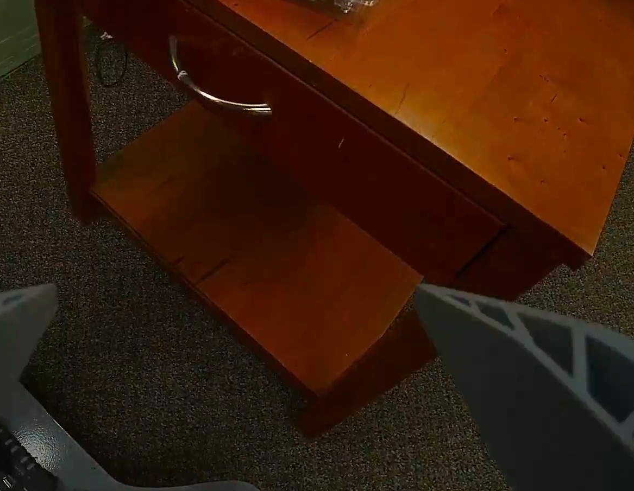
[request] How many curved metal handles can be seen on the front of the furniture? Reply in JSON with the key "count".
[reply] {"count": 1}
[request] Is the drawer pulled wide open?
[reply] No, the drawer is shut.
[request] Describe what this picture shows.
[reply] A reddish-brown wooden table with a drawer and a lower shelf stands on dark carpet, with the grey fingers of a gripper in the foreground.
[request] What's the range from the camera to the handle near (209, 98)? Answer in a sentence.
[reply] The depth of the handle near (209, 98) is 16.2 in.
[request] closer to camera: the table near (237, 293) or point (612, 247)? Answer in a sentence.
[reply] Of the table near (237, 293) and point (612, 247), nearest the camera position is the table near (237, 293).
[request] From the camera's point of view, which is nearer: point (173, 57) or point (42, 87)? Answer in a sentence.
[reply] Looking at point (173, 57) and point (42, 87), the camera sits closer to point (173, 57).
